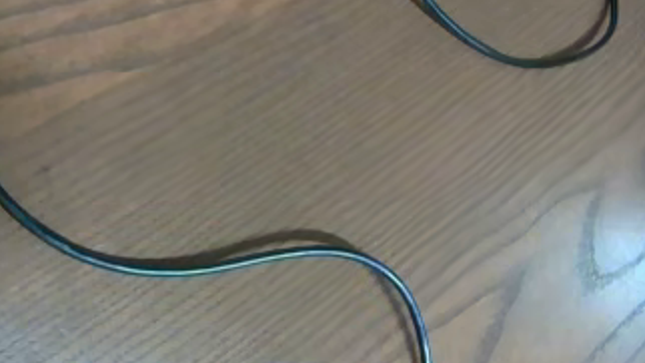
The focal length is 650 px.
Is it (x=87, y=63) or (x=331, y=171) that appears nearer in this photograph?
(x=87, y=63)

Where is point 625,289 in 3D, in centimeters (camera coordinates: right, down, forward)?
(17.3, 6.2, 40.5)

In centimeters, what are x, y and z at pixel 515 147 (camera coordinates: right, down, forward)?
(10.4, -1.9, 37.8)

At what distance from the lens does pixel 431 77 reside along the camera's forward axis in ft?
1.157

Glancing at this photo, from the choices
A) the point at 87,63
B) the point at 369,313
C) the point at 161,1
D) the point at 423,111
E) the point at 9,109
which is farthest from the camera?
the point at 423,111

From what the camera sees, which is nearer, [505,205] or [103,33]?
[103,33]

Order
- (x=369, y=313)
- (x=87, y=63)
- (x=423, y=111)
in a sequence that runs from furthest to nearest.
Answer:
1. (x=423, y=111)
2. (x=369, y=313)
3. (x=87, y=63)

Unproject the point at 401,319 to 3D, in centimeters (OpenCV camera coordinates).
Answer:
(3.5, 6.4, 31.3)

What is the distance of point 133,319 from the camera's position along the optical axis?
24.3 centimetres

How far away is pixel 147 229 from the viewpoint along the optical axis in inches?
9.93

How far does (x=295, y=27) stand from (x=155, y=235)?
0.123 metres

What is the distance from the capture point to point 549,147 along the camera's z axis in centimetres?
39.3

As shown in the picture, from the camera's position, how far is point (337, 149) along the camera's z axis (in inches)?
12.25

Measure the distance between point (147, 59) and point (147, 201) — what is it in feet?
0.198

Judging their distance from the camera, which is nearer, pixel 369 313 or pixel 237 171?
pixel 237 171

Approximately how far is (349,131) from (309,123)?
0.88 inches

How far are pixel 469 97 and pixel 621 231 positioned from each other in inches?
5.17

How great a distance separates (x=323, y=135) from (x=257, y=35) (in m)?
0.056

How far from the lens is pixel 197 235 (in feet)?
0.865

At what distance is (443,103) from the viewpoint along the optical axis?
1.161ft

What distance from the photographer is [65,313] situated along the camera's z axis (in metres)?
0.229

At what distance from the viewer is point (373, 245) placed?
1.024ft

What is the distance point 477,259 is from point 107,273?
0.628ft
